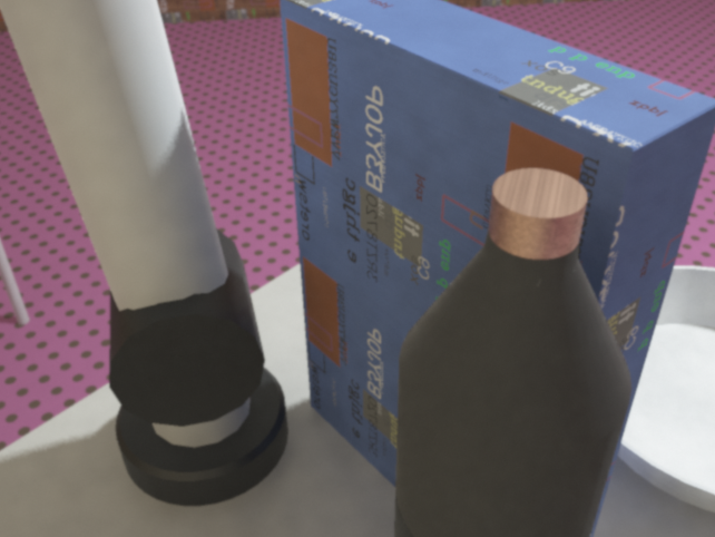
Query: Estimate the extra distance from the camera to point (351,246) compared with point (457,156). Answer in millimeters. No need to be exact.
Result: Roughly 104 mm
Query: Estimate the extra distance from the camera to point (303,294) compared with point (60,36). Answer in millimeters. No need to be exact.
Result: Roughly 181 mm
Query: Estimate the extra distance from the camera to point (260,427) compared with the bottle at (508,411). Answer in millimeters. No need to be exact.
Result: Roughly 270 mm
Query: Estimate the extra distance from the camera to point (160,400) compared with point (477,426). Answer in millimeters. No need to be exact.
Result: Roughly 200 mm
